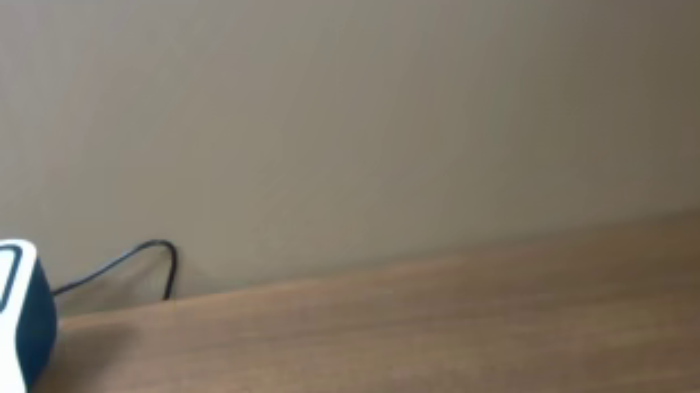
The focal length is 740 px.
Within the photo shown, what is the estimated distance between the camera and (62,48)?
0.586 m

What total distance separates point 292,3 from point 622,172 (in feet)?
1.037

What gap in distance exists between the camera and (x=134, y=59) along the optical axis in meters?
0.591

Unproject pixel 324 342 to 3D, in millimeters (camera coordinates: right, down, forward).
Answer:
(-18, 106, 528)

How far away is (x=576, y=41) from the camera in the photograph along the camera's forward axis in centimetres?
60.4

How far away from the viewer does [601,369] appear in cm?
44.0

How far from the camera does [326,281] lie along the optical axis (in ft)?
2.053

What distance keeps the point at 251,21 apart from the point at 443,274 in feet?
0.829

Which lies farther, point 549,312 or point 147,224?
point 147,224

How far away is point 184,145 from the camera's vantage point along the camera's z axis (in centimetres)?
61.2

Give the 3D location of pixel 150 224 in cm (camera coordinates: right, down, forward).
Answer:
(-16.8, 2.5, 63.1)

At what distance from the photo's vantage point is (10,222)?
625 millimetres

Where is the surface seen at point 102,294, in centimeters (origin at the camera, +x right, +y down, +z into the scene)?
(-21.5, 8.7, 64.7)

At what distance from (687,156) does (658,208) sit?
0.052 m

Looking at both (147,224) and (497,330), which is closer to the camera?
(497,330)

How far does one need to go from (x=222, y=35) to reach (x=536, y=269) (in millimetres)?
310

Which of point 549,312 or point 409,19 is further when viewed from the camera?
point 409,19

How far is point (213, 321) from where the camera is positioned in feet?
1.913

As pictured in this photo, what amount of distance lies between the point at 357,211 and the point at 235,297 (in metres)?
0.127

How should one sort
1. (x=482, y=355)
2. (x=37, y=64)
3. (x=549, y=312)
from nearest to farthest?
(x=482, y=355), (x=549, y=312), (x=37, y=64)

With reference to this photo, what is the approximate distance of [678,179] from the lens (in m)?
0.643

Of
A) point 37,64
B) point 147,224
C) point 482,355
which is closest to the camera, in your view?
point 482,355

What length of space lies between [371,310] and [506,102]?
20.8 cm
